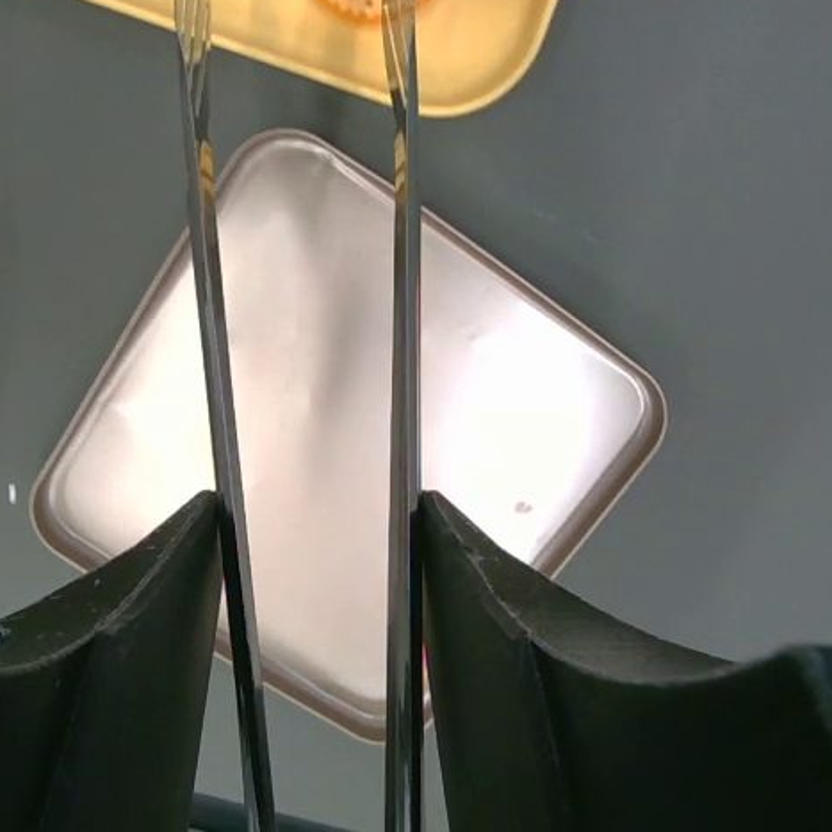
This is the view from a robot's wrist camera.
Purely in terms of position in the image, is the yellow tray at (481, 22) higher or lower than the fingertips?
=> higher
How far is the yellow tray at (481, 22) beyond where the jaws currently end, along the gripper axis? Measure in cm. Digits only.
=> 17.2
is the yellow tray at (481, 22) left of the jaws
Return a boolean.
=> false
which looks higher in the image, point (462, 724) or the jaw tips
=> the jaw tips
